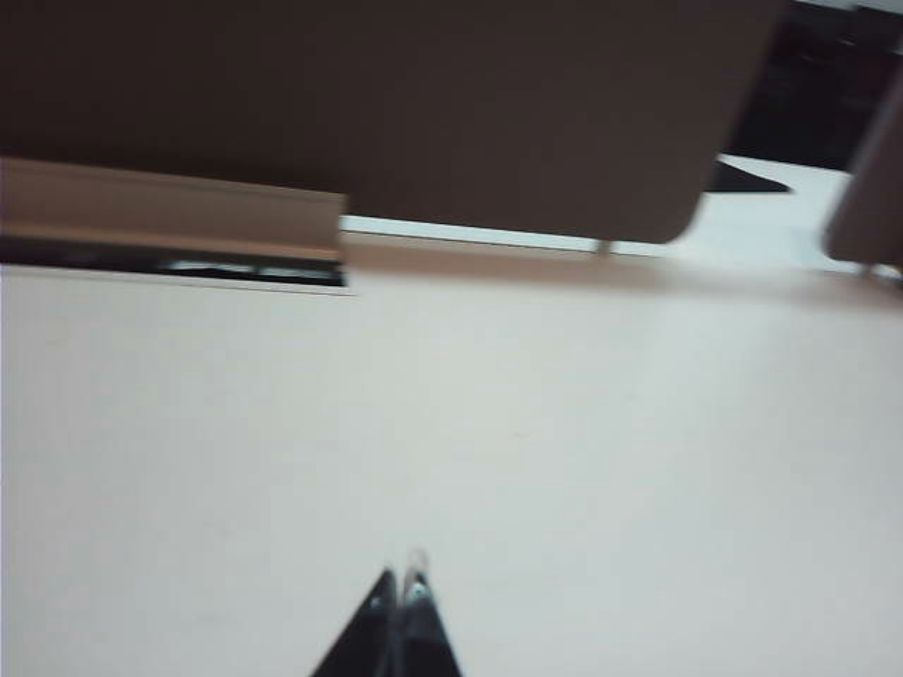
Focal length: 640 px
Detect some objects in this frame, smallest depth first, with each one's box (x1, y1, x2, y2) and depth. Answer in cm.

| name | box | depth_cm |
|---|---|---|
| dark brown desk divider | [0, 0, 783, 243] | 66.9 |
| dark brown desk divider | [824, 73, 903, 265] | 83.3 |

